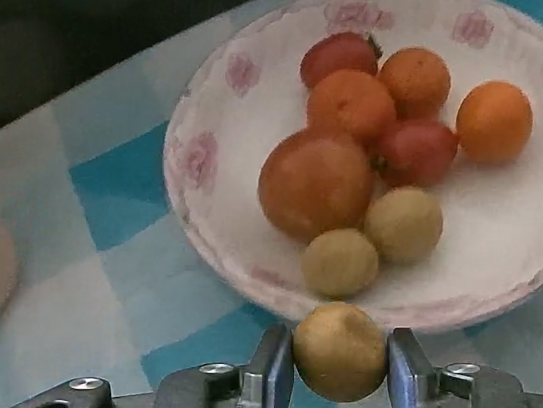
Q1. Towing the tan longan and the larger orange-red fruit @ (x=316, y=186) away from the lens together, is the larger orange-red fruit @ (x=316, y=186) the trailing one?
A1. no

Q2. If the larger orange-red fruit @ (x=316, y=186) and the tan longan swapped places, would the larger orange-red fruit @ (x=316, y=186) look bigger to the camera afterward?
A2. yes

